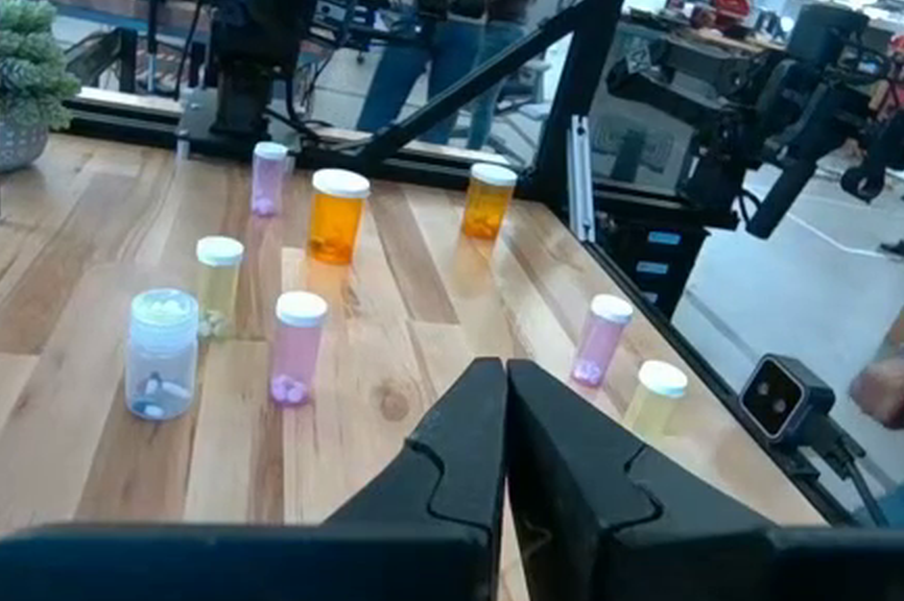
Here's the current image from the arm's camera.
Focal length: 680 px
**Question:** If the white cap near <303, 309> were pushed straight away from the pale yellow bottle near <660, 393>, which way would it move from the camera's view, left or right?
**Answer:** left

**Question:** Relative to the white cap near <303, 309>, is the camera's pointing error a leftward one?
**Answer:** no

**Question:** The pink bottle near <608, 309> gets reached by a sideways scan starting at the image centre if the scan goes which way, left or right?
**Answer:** right

